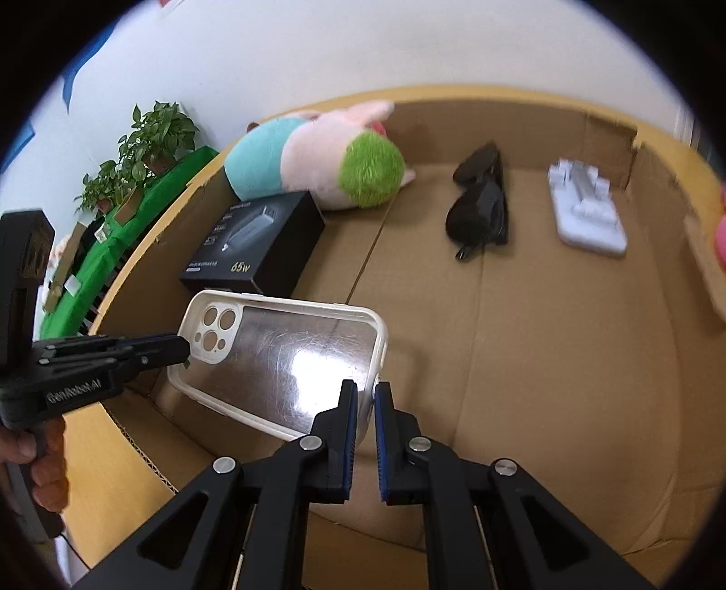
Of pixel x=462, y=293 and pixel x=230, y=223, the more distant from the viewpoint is pixel x=230, y=223.
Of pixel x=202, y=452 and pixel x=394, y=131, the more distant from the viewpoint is pixel x=394, y=131.
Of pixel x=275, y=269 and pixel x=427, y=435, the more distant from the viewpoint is pixel x=275, y=269.
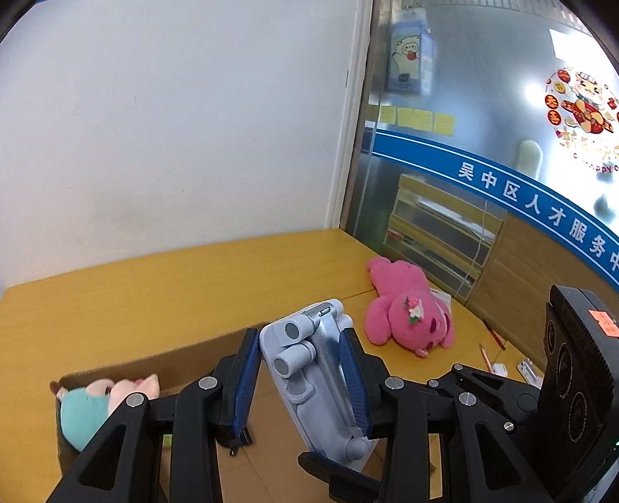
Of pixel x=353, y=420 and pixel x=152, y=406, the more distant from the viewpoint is pixel x=353, y=420.
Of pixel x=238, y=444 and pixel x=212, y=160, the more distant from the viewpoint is pixel x=212, y=160.
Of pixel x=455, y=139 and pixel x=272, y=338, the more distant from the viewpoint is pixel x=455, y=139.
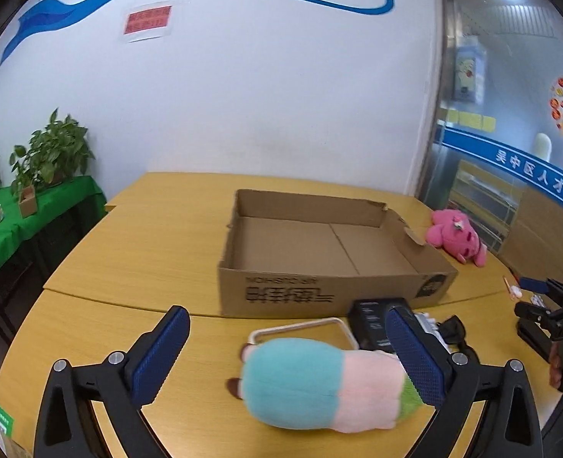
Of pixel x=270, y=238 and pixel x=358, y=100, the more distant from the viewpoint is pixel x=358, y=100.
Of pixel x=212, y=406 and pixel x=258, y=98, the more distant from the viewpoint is pixel x=258, y=98.
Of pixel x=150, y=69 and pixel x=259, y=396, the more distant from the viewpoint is pixel x=150, y=69.
